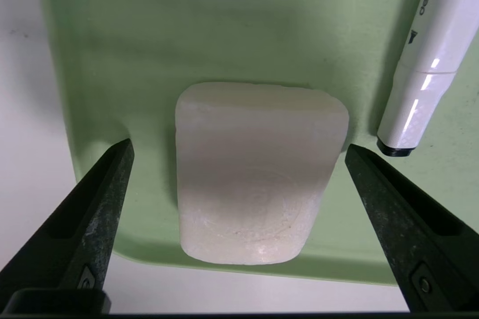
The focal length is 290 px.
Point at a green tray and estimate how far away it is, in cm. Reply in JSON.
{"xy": [244, 40], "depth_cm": 10.3}
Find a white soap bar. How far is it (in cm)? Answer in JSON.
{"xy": [257, 177], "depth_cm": 10.7}
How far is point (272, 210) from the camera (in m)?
0.12
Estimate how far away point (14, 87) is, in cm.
11.7
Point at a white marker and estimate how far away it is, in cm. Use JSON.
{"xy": [425, 79], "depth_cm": 9.6}
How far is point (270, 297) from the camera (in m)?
0.22
